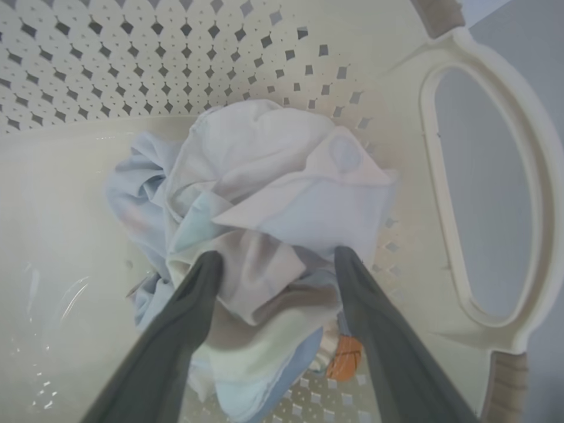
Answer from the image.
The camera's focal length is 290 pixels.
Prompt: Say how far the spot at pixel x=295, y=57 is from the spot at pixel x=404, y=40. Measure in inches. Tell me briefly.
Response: 1.8 in or so.

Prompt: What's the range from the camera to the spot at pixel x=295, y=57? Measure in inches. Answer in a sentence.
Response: It's 4.7 in away.

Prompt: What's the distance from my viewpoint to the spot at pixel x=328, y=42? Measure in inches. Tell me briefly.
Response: Roughly 4.3 in.

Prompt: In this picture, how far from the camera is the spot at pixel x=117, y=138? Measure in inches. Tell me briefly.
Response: Approximately 6.4 in.

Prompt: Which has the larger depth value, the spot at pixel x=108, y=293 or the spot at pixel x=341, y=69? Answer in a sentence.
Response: The spot at pixel x=108, y=293 is the farther one.

